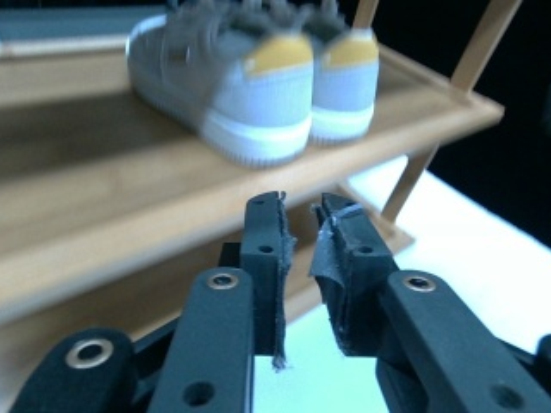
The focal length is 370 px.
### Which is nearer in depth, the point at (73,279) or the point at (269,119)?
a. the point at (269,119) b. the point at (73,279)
b

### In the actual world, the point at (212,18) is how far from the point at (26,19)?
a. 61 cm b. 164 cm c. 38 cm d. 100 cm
b

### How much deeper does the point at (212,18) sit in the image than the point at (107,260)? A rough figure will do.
6 cm.

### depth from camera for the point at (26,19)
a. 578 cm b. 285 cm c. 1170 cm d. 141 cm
d

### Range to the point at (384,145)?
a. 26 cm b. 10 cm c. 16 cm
a

